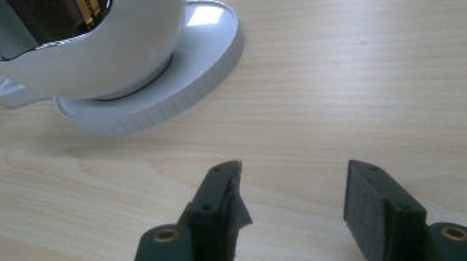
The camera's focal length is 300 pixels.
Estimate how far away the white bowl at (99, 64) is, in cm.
18.6
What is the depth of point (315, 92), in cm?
18.6
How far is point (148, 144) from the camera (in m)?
0.20
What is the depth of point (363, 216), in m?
0.09
